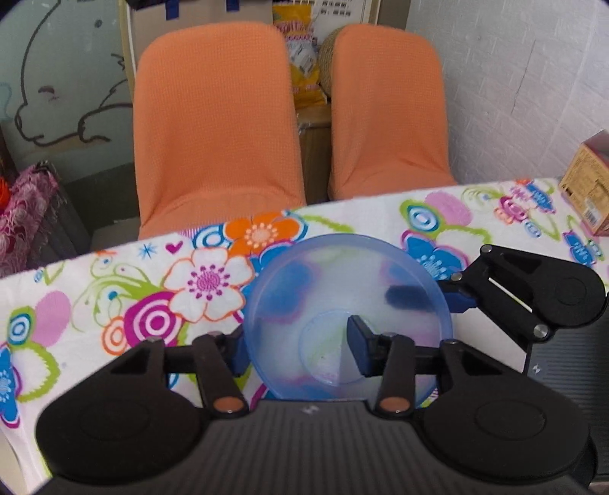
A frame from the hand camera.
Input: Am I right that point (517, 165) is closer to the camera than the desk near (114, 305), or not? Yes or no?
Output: No.
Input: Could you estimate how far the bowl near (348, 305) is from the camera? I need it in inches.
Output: Depth: 6.2 inches.
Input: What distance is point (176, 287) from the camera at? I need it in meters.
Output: About 0.195 meters.
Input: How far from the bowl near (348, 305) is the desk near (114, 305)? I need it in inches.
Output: My estimate is 6.9 inches.
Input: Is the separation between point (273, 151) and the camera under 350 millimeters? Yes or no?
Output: No.
